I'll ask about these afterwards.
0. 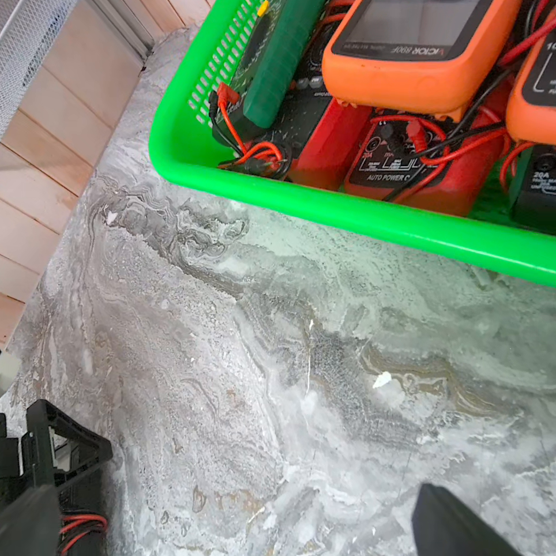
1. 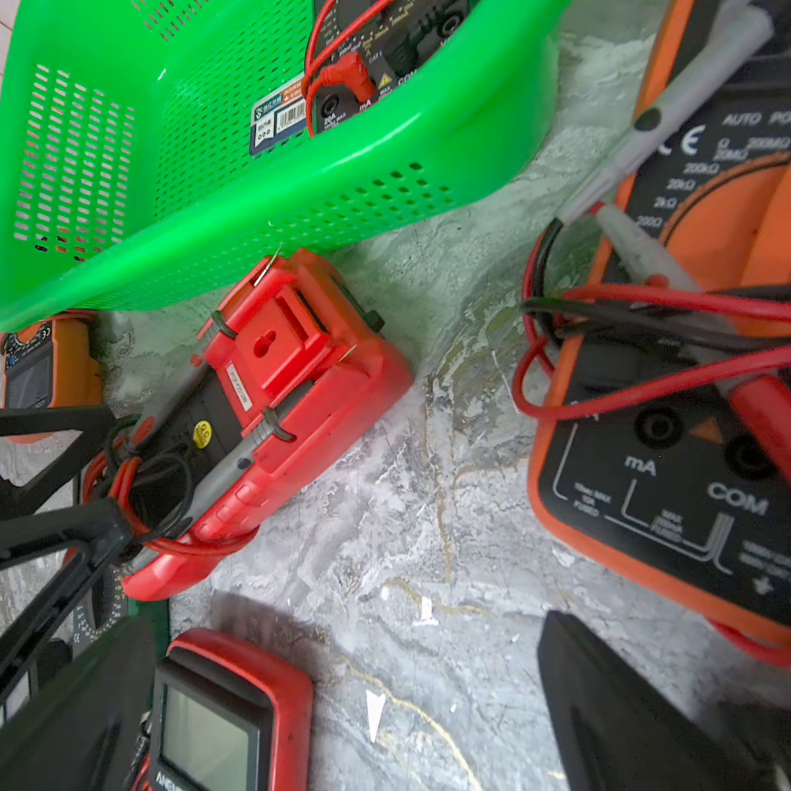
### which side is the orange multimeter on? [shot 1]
left

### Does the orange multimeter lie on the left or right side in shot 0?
right

